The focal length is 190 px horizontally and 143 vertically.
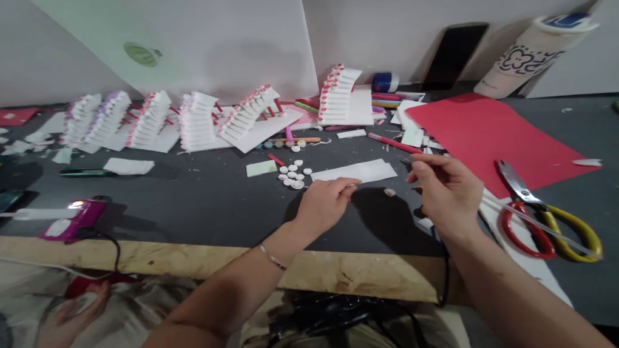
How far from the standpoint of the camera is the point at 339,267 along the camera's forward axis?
309 millimetres

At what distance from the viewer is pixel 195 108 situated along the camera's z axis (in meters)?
0.458

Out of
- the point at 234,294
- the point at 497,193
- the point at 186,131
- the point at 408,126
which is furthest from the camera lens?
the point at 186,131

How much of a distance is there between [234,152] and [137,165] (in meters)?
0.211

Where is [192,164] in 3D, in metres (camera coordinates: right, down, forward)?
(-0.277, -0.030, 0.452)

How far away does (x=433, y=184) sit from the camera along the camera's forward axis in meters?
0.237

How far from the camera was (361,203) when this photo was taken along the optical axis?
351 millimetres

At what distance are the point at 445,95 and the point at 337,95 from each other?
11.37 inches

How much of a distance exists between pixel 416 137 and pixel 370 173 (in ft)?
0.499

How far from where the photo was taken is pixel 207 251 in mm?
348

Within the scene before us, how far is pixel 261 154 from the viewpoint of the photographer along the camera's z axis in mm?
438

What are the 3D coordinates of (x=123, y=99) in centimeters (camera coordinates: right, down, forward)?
(-49.6, -26.5, 49.9)

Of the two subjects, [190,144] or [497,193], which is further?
[190,144]

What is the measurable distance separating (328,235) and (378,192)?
13.8 cm

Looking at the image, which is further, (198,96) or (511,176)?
(198,96)

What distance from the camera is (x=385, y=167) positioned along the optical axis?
380mm

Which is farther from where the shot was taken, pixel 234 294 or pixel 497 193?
pixel 497 193

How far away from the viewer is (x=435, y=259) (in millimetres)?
297

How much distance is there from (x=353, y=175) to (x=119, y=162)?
508 millimetres

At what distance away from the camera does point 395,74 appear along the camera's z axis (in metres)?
0.457

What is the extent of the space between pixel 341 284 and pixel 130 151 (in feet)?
2.072

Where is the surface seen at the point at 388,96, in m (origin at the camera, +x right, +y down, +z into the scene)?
(0.200, -0.260, 0.469)

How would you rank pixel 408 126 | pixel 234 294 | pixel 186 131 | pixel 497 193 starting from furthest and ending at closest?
pixel 186 131
pixel 408 126
pixel 497 193
pixel 234 294
